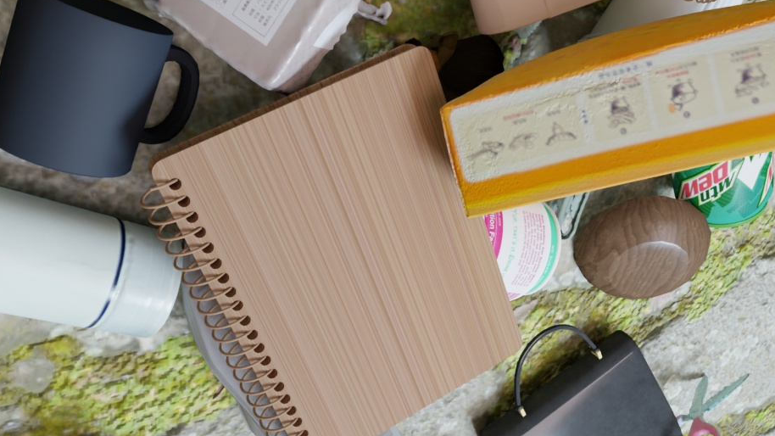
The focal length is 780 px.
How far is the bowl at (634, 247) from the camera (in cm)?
66.6
